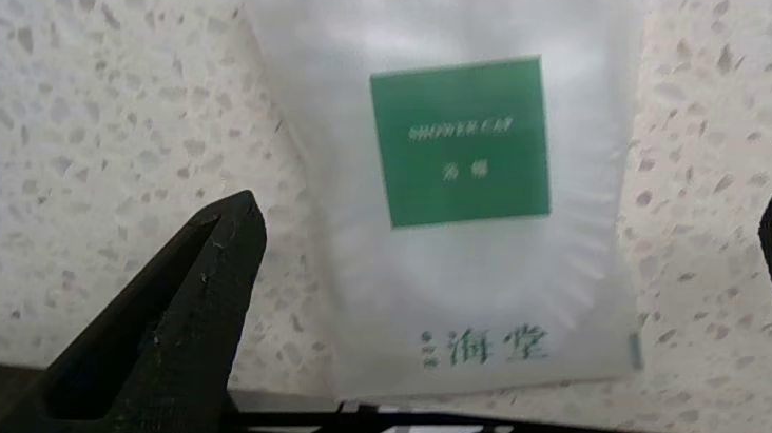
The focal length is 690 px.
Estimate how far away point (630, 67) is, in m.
0.120
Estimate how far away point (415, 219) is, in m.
0.126
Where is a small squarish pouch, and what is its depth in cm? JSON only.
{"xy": [458, 289], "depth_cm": 13.3}
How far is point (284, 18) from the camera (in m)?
0.117
